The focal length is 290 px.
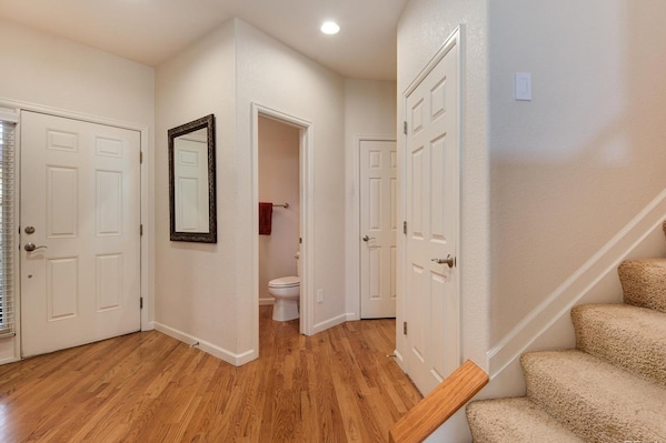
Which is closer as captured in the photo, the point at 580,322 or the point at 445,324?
the point at 580,322

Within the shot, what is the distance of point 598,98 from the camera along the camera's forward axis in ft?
4.01

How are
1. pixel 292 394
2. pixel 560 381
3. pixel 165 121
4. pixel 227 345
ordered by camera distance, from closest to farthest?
pixel 560 381 < pixel 292 394 < pixel 227 345 < pixel 165 121

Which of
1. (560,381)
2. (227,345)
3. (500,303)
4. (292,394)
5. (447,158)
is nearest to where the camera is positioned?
(560,381)

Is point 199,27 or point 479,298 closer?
point 479,298

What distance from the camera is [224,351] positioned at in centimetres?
230

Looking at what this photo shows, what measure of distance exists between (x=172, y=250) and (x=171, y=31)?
6.07 ft

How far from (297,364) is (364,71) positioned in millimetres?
2810

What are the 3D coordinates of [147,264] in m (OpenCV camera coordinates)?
(-1.82, 0.43, 2.95)

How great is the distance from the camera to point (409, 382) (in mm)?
1946

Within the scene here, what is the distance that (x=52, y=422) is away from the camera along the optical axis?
63.5 inches

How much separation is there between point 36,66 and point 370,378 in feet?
11.5

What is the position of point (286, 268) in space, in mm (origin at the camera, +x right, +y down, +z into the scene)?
(-602, 609, 3857)

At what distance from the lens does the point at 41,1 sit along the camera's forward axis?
2.07m

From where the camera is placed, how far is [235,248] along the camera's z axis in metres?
2.23

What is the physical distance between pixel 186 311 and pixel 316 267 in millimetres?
1204

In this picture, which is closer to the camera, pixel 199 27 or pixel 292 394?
pixel 292 394

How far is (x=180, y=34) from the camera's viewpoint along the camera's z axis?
8.03ft

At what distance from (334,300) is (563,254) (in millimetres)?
2145

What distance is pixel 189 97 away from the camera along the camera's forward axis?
8.47ft

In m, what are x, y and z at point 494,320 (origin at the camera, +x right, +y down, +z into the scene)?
(0.66, 0.41, 1.19)

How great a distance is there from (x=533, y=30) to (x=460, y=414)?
1622mm

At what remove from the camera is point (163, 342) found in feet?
8.73
